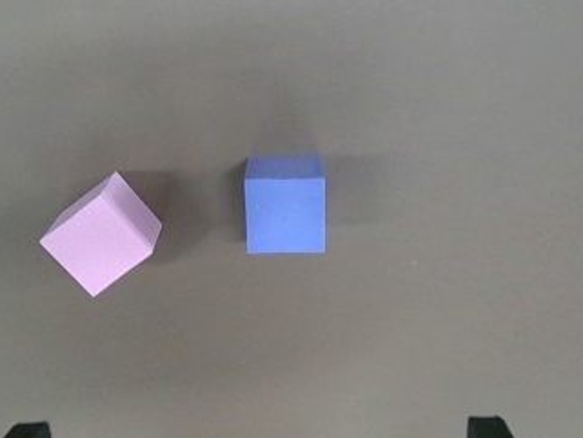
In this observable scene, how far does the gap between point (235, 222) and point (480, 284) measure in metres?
0.221

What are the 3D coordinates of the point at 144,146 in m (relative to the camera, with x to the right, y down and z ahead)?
(-0.119, -0.059, 0.568)

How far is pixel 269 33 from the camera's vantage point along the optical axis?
536 millimetres

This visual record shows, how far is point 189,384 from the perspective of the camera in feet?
2.132

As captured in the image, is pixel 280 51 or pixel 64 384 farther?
pixel 64 384

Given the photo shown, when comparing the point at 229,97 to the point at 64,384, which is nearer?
the point at 229,97

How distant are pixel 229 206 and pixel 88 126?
131 millimetres

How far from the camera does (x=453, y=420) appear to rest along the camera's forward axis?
66.8cm

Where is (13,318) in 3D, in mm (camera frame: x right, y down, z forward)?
(-242, 86, 622)

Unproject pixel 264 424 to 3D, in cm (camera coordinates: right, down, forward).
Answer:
(-2.5, 19.0, 66.7)

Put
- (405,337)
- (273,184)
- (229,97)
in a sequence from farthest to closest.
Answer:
(405,337)
(229,97)
(273,184)

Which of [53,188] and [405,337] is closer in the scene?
[53,188]

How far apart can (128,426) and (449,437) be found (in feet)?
0.989

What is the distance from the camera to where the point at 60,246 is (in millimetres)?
530

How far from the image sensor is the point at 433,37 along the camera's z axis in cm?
53.9

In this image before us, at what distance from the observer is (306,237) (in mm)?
535

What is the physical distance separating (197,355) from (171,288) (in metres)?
0.069

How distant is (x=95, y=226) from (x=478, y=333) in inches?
13.61

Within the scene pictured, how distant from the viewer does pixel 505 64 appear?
54.7 centimetres

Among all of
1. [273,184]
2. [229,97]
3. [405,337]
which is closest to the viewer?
[273,184]

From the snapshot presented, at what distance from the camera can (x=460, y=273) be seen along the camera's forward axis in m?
0.613

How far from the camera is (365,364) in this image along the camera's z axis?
0.645 m

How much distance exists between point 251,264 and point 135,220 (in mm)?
113
